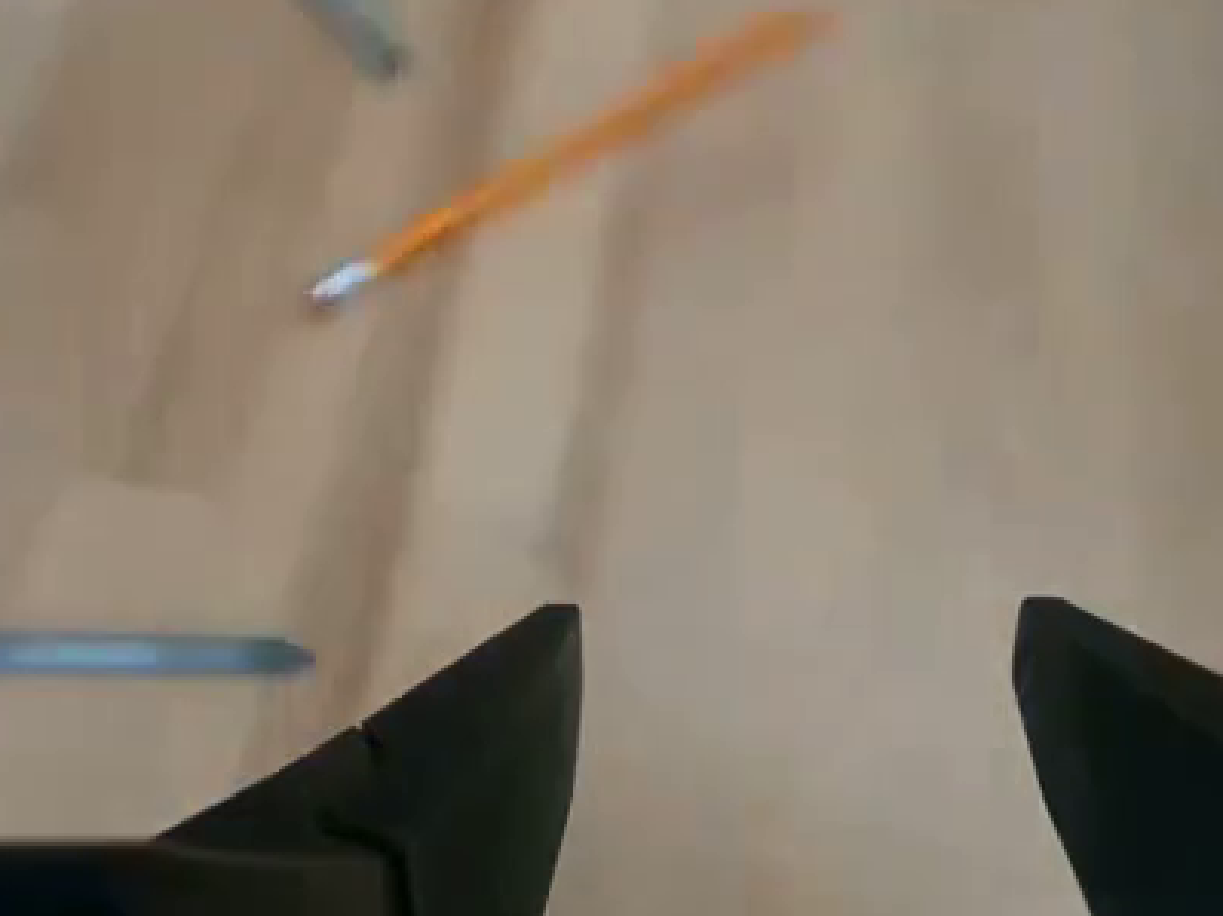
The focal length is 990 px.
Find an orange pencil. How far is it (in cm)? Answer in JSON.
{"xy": [773, 35], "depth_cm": 31.1}
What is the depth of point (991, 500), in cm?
26.2
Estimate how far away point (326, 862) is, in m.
0.05
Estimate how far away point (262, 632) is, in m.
0.24
